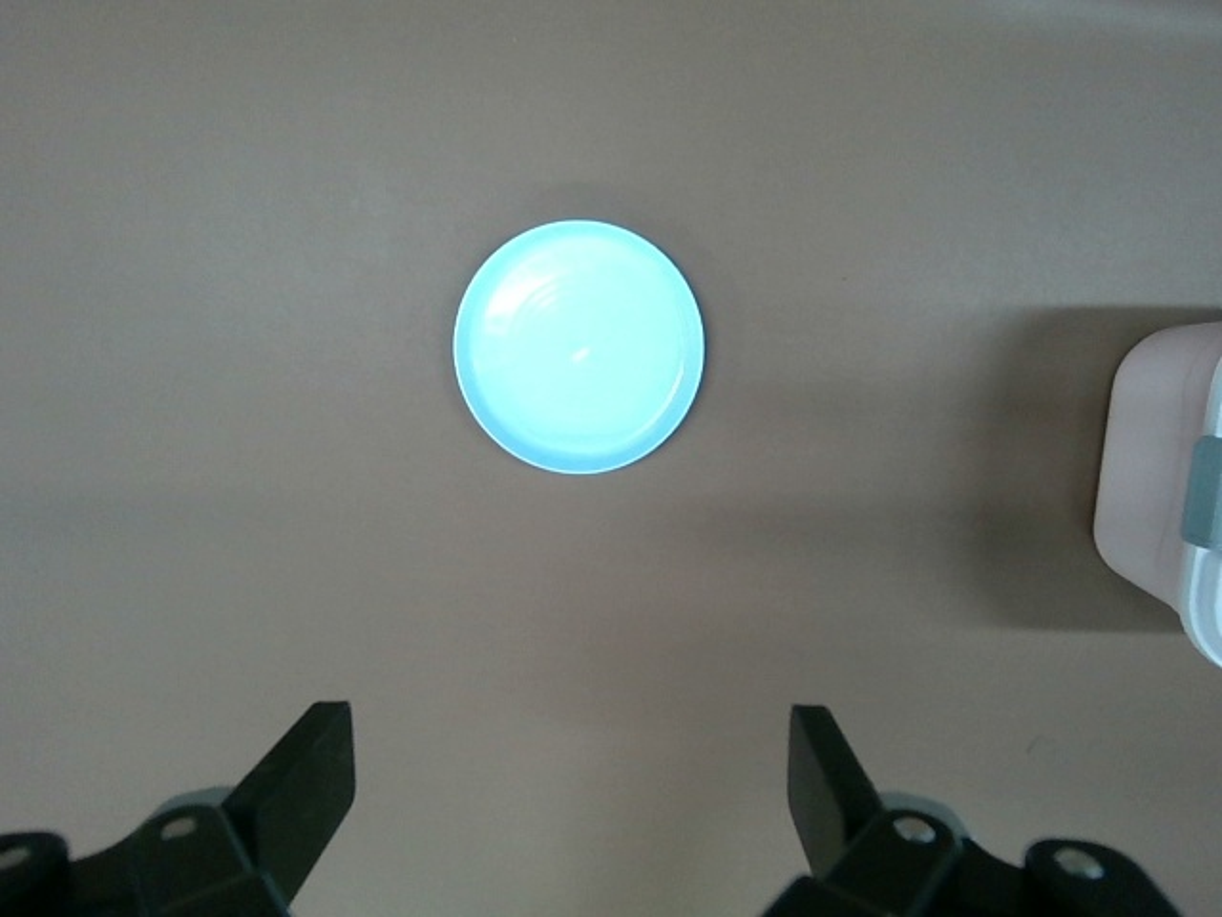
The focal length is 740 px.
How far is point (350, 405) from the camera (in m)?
0.577
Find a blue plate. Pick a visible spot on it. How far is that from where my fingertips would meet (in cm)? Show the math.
Where the fingertips would meet: pixel (570, 746), depth ~ 16.4 cm
Blue plate: pixel (579, 333), depth ~ 55.9 cm
Ahead = object depth - fingertip depth = 55.9 - 16.4 = 39.5 cm
Right of the fingertips ~ -1.8 cm
Down from the fingertips ~ -16.3 cm
Straight-line distance = sqrt(ahead**2 + right**2 + down**2) = sqrt(39.5**2 + (-1.8)**2 + (-16.3)**2) = 42.8 cm
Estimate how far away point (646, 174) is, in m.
0.543
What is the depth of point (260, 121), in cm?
54.1
